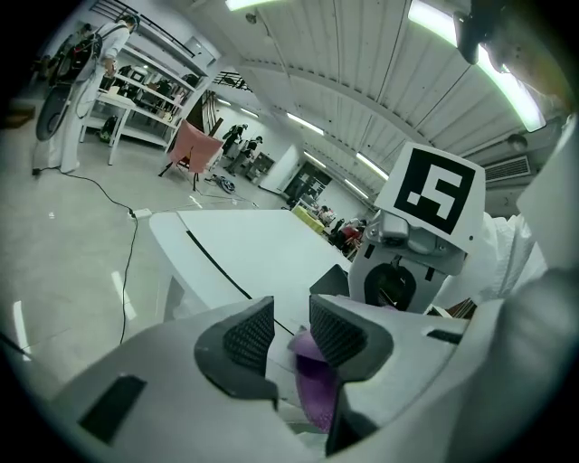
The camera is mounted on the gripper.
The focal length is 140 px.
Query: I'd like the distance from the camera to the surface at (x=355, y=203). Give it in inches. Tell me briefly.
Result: The surface at (x=355, y=203) sits 179.6 inches from the camera.
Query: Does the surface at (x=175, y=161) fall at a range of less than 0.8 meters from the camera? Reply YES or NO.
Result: NO
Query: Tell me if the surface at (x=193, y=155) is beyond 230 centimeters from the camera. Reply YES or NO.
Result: NO
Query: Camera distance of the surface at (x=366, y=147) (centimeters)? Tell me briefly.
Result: The camera sees the surface at (x=366, y=147) at a depth of 296.0 centimeters.
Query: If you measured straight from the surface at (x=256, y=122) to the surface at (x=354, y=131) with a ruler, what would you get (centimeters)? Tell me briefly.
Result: A string stretched from the surface at (x=256, y=122) to the surface at (x=354, y=131) would measure 359.1 centimeters.
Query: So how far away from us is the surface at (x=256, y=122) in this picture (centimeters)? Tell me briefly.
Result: From where the picture was taken, the surface at (x=256, y=122) is about 424.6 centimeters away.
